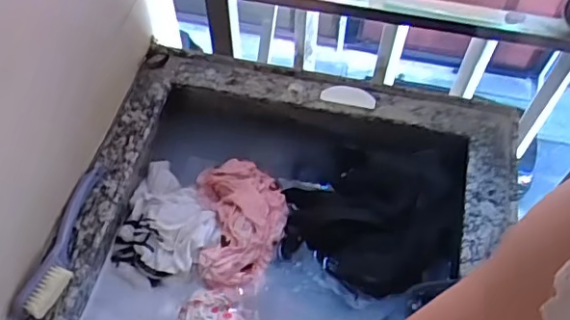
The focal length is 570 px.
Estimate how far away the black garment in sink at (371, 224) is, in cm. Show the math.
Edges: (287, 220), (462, 220)
True size ≈ 26.6 cm
Size in pixels = 462 - 287 = 175 px
Distance from the camera = focal length * true size / size in pixels = 570 * 26.6 / 175 = 86.6 cm
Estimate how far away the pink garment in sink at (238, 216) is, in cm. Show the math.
Edges: (241, 159), (241, 287)
True size ≈ 19.7 cm
Size in pixels = 287 - 159 = 128 px
Distance from the camera = focal length * true size / size in pixels = 570 * 19.7 / 128 = 87.7 cm
